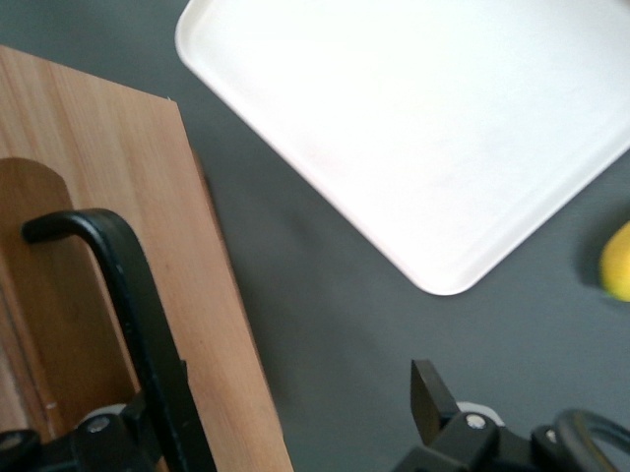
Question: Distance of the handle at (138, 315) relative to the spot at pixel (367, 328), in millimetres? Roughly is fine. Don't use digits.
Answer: Two hundred ninety-one millimetres.

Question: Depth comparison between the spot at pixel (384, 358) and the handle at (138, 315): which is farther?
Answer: The spot at pixel (384, 358).

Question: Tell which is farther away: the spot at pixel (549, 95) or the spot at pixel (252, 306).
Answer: The spot at pixel (252, 306).

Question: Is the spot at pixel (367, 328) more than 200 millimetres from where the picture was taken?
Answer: Yes.

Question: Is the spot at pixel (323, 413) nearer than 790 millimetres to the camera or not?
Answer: Yes.

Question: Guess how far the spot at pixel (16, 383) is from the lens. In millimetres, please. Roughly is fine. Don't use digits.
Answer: One hundred nine millimetres.

